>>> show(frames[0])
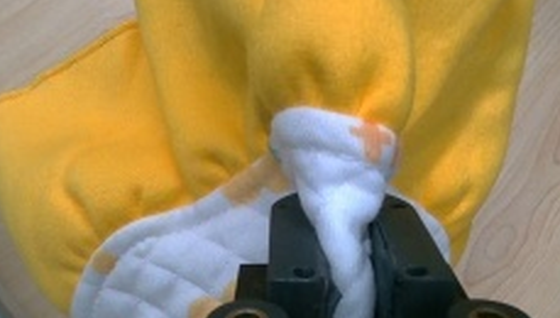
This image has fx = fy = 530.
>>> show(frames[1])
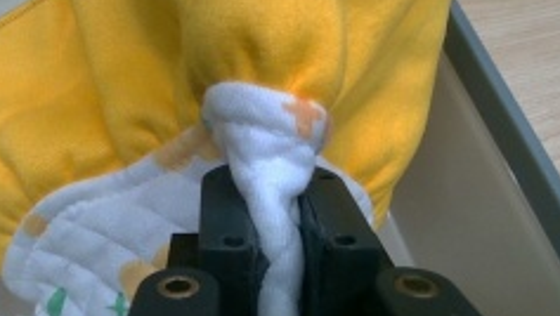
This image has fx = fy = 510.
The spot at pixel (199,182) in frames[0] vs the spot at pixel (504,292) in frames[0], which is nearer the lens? The spot at pixel (199,182) in frames[0]
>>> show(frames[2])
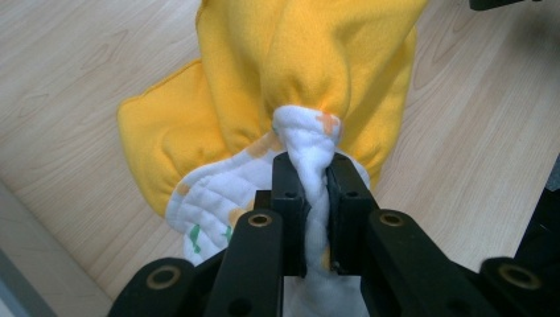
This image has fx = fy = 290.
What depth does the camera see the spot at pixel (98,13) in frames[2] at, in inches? 12.0 in
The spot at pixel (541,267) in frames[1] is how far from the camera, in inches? 6.3 in
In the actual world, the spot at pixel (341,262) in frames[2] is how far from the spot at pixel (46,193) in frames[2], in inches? 10.4 in
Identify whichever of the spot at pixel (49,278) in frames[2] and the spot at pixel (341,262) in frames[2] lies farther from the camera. The spot at pixel (49,278) in frames[2]
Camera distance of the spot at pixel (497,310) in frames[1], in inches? 7.2 in
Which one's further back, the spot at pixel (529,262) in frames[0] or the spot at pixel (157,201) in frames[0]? The spot at pixel (529,262) in frames[0]
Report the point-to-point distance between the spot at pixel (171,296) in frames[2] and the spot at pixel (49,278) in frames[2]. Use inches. 6.8 in
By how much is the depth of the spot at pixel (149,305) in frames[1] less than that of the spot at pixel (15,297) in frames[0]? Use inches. 8.3 in
